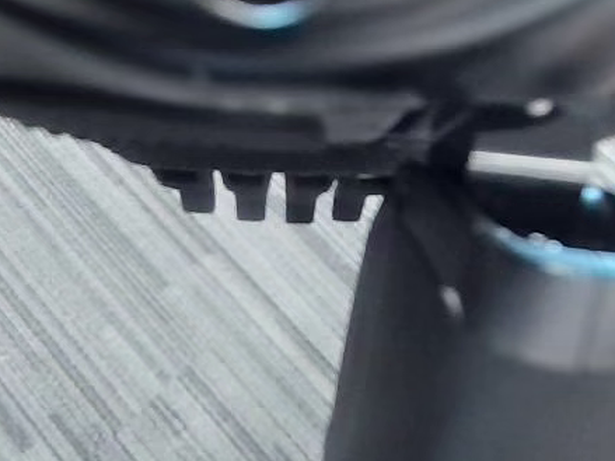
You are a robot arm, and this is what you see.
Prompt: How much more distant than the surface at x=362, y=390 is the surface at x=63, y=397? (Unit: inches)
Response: About 15.4 in

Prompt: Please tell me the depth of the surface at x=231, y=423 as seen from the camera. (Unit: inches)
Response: About 19.9 in

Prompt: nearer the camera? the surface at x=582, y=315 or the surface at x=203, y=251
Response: The surface at x=582, y=315

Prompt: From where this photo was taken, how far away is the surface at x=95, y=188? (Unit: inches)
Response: About 21.7 in

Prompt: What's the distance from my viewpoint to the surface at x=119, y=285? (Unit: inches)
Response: About 20.4 in

